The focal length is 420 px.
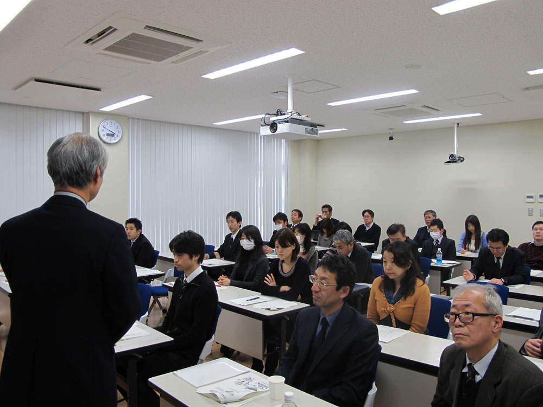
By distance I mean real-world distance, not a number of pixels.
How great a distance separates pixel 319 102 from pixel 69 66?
3.18 metres

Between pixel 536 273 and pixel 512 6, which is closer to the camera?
pixel 512 6

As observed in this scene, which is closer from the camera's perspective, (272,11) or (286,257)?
(272,11)

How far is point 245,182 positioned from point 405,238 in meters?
4.27

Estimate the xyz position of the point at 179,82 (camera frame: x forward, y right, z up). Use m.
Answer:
(4.80, -1.06, 1.40)

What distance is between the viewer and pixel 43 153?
6.54 metres

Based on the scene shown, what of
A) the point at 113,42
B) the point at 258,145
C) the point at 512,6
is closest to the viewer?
the point at 512,6

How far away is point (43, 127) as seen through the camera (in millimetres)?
6512

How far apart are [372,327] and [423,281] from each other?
1.16 metres

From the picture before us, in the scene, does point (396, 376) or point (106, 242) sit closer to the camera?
point (106, 242)

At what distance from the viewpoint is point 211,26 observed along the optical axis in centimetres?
318

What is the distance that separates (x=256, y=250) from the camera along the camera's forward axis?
4734 mm

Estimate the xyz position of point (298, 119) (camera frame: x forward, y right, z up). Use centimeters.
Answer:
(478, 31, 97)

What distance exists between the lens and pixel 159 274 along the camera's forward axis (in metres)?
4.94

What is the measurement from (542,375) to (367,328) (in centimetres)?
82

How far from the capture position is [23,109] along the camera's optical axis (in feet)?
20.7

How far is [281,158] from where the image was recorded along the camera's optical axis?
9961 millimetres

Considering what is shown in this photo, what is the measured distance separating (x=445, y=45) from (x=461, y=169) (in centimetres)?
533

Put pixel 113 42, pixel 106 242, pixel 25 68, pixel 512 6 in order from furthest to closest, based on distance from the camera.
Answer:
1. pixel 25 68
2. pixel 113 42
3. pixel 512 6
4. pixel 106 242

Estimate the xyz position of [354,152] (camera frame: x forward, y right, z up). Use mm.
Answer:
(9875, 1957, 1200)

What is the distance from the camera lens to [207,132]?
27.7 feet

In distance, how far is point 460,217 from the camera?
8.34 metres

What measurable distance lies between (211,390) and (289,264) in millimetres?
2195
